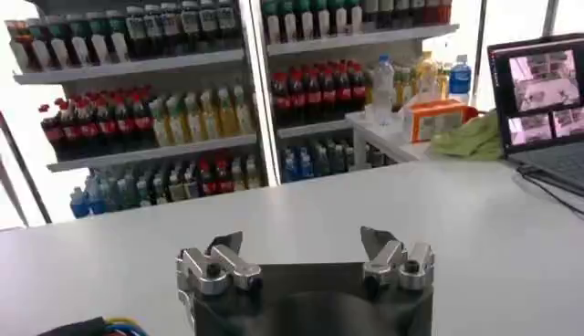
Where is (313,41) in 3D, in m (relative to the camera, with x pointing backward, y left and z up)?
(-1.269, -0.075, 0.555)

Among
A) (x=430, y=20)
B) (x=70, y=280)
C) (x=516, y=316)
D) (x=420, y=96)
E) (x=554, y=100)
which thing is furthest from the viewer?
(x=430, y=20)

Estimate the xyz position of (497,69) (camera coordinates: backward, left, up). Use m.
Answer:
(-0.646, -0.437, 0.224)

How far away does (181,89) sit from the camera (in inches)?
61.43

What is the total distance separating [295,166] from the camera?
1.43m

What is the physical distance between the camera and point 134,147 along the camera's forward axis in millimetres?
1304

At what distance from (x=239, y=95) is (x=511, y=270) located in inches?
45.73

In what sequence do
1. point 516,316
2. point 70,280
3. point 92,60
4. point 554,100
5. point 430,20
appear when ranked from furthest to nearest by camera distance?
point 430,20 → point 92,60 → point 554,100 → point 70,280 → point 516,316

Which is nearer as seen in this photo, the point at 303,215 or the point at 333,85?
the point at 303,215

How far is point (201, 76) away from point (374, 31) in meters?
0.88

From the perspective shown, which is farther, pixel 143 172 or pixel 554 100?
pixel 143 172

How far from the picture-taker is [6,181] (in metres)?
1.84

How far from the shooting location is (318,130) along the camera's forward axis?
139.3 centimetres

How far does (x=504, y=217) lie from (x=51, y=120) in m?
1.56

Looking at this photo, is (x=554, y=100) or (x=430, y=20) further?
(x=430, y=20)

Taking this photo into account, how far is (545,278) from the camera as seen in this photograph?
1.122 feet

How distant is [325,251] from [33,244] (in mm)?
519

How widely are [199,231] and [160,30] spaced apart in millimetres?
1040

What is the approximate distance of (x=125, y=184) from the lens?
134.6 cm

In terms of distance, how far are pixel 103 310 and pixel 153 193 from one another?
3.688 feet

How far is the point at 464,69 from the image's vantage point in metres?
0.90

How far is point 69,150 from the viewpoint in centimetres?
128.0

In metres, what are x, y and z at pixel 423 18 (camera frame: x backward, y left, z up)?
(-1.355, -0.581, 0.699)
